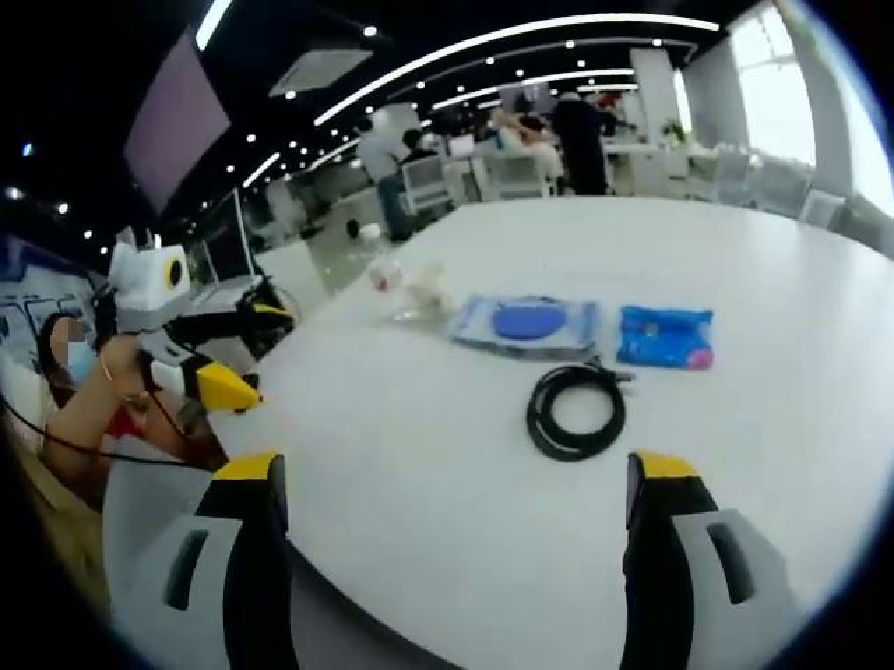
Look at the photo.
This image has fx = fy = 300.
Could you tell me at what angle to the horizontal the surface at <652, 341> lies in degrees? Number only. 13
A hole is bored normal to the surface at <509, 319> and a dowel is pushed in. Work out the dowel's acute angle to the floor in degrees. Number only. 88
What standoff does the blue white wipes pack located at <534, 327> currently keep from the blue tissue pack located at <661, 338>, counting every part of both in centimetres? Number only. 3.0
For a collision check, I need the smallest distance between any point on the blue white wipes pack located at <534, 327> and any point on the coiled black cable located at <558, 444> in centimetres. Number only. 2.1
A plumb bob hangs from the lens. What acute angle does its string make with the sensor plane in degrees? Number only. 34
